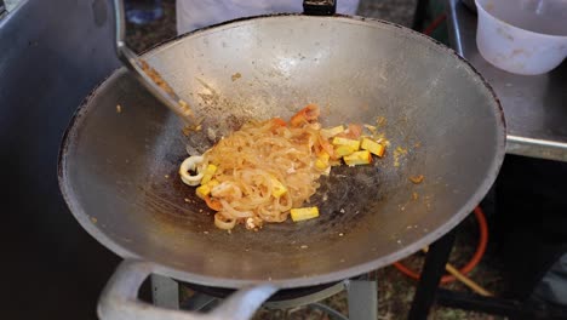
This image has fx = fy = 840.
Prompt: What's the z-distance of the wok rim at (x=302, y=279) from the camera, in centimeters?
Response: 78.4cm

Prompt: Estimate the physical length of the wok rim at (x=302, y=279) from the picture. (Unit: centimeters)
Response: 42.7cm

